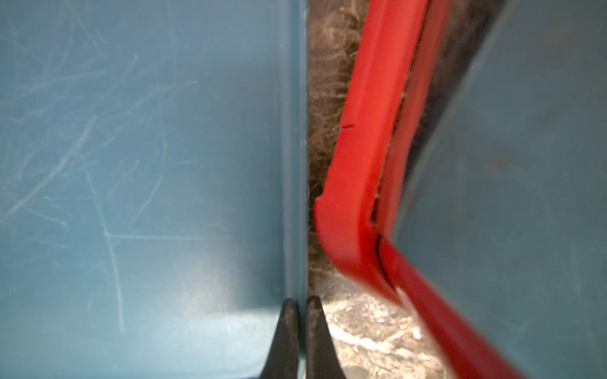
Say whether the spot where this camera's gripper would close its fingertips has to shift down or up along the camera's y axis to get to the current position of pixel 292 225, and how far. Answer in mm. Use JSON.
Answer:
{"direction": "up", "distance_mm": 36}

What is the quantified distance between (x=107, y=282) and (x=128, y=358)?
3.8cm

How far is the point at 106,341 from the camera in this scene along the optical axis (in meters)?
0.098

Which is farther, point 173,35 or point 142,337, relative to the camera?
point 142,337

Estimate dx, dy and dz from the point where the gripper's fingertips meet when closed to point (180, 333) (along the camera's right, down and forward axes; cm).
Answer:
(-5.7, 1.2, 0.4)

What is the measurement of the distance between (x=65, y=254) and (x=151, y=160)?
54mm

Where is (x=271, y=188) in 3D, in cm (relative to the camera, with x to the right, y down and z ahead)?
(-1.3, 0.0, 8.9)

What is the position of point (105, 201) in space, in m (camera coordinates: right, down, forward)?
(-0.080, 0.005, 0.086)

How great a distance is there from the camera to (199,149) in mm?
85

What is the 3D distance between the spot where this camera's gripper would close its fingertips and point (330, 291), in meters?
0.015

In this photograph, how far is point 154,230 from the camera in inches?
3.52

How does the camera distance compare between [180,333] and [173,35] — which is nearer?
[173,35]

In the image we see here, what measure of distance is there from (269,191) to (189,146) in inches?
1.40

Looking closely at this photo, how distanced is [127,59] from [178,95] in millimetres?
20

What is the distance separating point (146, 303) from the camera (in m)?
0.095

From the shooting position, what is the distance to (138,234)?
0.089 m

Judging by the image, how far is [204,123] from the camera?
83 millimetres

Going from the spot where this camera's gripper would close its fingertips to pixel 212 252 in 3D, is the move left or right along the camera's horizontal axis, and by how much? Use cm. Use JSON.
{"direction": "left", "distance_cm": 4.0}

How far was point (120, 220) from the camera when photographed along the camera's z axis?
0.289 feet

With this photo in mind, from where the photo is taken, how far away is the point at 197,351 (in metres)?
0.101

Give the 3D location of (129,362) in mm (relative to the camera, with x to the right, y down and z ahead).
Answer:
(-82, 77, 101)

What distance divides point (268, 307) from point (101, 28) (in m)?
0.121

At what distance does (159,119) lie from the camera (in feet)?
0.269

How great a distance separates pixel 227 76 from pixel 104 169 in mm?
60
